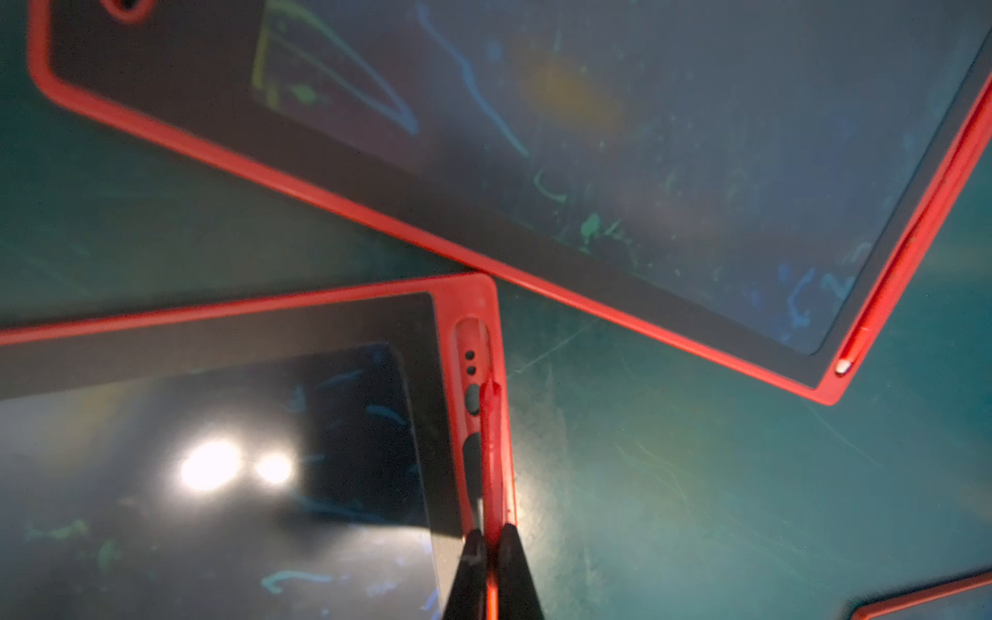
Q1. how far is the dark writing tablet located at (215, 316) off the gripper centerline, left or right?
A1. Left 5.5 cm.

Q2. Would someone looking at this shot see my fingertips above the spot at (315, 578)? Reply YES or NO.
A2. YES.

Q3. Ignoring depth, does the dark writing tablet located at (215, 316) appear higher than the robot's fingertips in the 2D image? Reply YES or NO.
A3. YES.

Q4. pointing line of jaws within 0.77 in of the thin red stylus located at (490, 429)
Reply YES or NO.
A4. NO.

